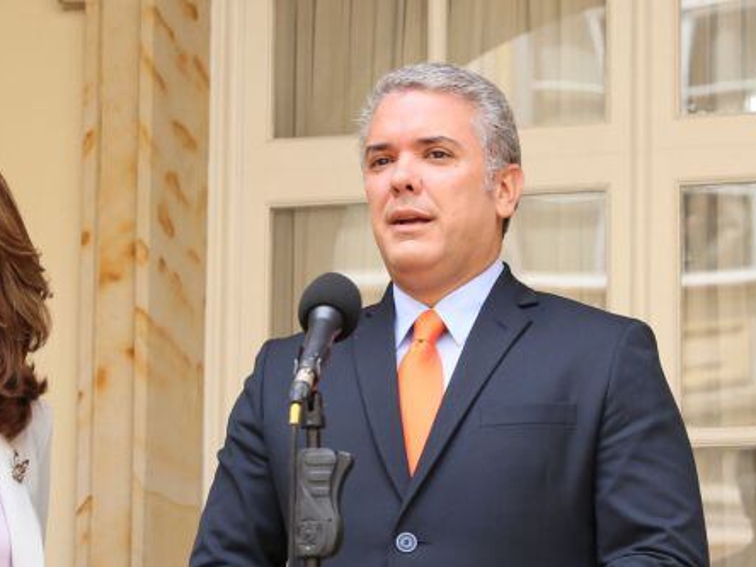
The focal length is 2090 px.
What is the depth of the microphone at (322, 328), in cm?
268.0
